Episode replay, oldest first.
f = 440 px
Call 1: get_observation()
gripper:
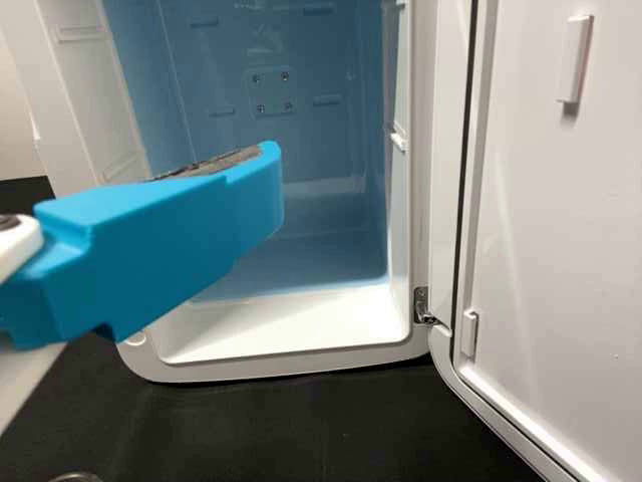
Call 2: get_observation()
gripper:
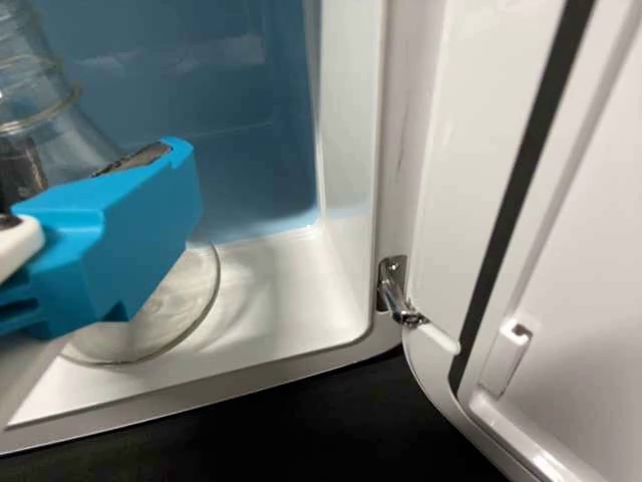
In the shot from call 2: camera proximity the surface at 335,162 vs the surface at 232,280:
The surface at 335,162
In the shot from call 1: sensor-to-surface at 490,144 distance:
9.8 inches
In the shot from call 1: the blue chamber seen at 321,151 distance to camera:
19.2 inches
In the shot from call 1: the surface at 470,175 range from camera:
10.5 inches
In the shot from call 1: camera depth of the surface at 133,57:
14.2 inches
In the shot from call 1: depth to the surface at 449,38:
10.0 inches
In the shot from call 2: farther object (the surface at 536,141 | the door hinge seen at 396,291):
The door hinge seen at 396,291
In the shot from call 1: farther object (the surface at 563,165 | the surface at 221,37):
The surface at 221,37
